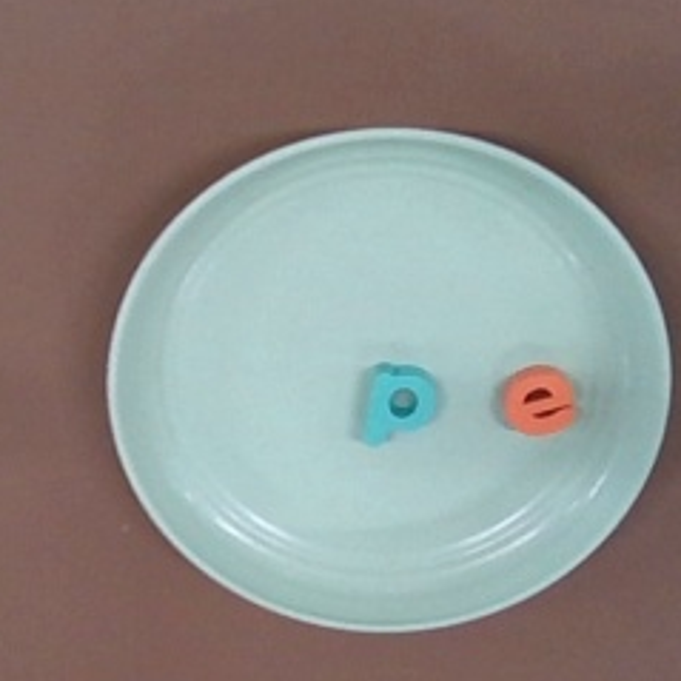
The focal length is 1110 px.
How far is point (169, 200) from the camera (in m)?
0.386
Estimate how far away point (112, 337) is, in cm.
38.8
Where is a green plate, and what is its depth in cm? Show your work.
Pixel: (351, 252)
Edges: (109, 380), (668, 380)
Span in the image = 668 - 109 = 559 px
Physical span ≈ 19.6 cm
Distance from the camera = focal length · physical span / span in the image = 1110 · 19.6 / 559 = 38.9 cm
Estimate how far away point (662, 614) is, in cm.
45.7
